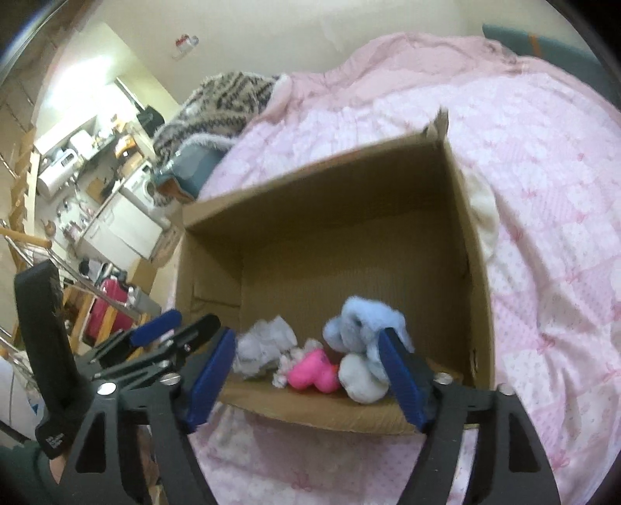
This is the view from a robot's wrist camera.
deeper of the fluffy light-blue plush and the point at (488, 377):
fluffy light-blue plush
